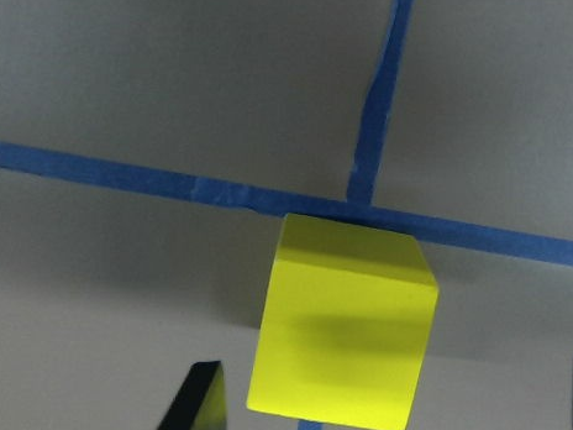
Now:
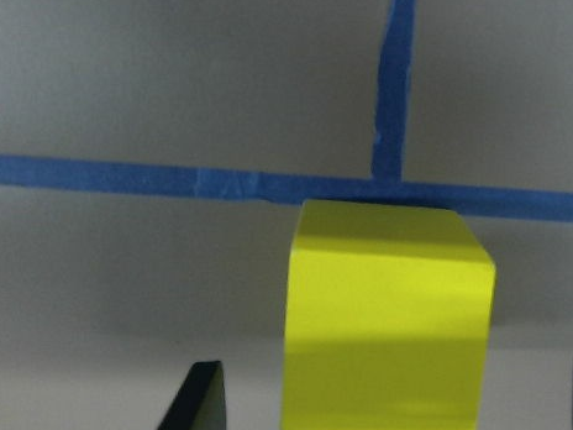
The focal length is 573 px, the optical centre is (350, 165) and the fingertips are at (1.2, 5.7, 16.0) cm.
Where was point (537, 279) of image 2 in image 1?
[474, 300]
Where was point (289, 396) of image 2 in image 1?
[257, 379]
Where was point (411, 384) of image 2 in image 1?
[360, 378]
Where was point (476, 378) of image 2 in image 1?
[412, 378]
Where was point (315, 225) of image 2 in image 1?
[295, 239]
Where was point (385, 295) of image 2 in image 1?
[347, 304]
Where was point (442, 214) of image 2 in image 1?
[402, 238]
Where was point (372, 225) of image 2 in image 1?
[342, 244]
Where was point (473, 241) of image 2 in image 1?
[424, 265]
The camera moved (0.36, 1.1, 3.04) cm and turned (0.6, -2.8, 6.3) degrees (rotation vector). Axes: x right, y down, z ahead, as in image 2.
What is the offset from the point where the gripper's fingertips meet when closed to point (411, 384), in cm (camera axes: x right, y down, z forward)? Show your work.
In image 1: (360, 378)
Lens distortion: small
Without the rotation = (360, 378) rotated by (-0.6, 2.8, -6.3) degrees = (412, 382)
Disparity in y = 382 - 384 = -2 px, too small to triangulate
Estimated depth ≈ 14.2 cm
Right of the camera = (x - centre x) · depth / focal length = (411 - 350) · 14.2 / 573 = 1.5 cm
Down from the camera = (y - centre y) · depth / focal length = (384 - 165) · 14.2 / 573 = 5.4 cm
Offset = (right, down, depth) - fingertips = (1.5, 5.4, 14.2) - (1.2, 5.7, 16.0) = (0.3, -0.3, -1.8) cm
If I closed now, would that point be between the fingertips? yes
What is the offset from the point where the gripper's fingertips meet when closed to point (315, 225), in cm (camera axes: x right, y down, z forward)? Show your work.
In image 1: (295, 239)
Lens distortion: small
Without the rotation = (295, 239) rotated by (-0.6, 2.8, -6.3) degrees = (332, 249)
Disparity in y = 249 - 225 = 24 px
Pixels from centre = 249 - 165 = 84 px
Depth = (focal length · move down - pixels from centre · move ahead) / disparity = (573 · 1.1 - 84 · 3.04) / 24 = (630.3 - 255.36) / 24 = 374.94 / 24 = 15.6 cm
Right of the camera = (x - centre x) · depth / focal length = (315 - 350) · 15.6 / 573 = -1.0 cm
Down from the camera = (y - centre y) · depth / focal length = (225 - 165) · 15.6 / 573 = 1.6 cm
Offset = (right, down, depth) - fingertips = (-1.0, 1.6, 15.6) - (1.2, 5.7, 16.0) = (-2.2, -4.1, -0.4) cm
If I closed now, would that point be between the fingertips? no
